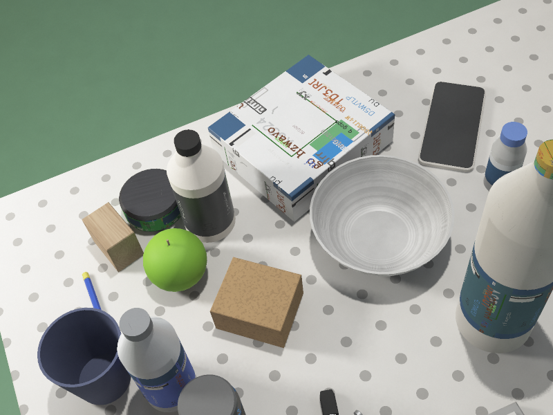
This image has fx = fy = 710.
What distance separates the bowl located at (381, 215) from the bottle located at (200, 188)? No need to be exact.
10 in
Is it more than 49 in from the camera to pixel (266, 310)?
No
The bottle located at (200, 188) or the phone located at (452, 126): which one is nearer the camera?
The bottle
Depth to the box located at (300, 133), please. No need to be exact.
37 in
